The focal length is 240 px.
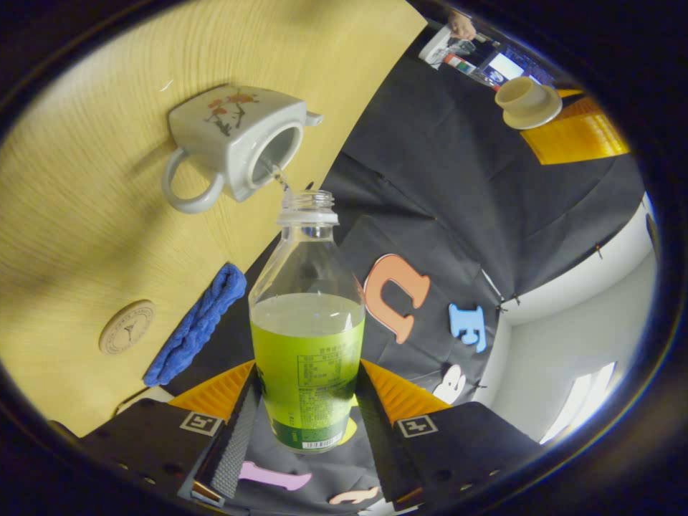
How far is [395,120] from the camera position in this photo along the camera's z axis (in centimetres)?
71.3

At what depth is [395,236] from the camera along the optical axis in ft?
3.059

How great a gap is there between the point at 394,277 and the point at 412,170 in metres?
0.516

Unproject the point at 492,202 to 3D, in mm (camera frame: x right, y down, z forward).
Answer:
(691, -287, 860)

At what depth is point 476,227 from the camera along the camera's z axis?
1008 mm

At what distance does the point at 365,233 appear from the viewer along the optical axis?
0.858m

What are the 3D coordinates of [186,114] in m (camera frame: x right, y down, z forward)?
(-0.073, -0.082, 0.070)

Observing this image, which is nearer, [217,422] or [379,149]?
[217,422]

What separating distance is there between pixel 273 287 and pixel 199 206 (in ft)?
0.180

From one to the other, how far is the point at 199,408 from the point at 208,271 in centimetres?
32.1

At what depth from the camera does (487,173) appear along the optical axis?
776mm

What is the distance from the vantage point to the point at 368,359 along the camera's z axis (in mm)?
697

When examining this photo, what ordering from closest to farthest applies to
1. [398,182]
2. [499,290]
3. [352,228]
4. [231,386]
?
[231,386]
[352,228]
[398,182]
[499,290]

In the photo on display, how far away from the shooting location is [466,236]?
1075 mm

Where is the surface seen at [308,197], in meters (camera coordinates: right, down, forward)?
(-0.017, -0.033, 0.106)

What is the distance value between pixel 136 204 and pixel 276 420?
0.635 feet

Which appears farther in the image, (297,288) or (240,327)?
(240,327)

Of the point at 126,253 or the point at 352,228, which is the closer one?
the point at 126,253

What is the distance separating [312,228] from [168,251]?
0.610ft

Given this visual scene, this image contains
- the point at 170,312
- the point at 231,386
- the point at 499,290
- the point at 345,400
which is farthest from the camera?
the point at 499,290

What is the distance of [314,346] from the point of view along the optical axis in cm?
9.3

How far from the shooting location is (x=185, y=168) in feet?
0.474

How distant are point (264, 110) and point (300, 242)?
0.074 m
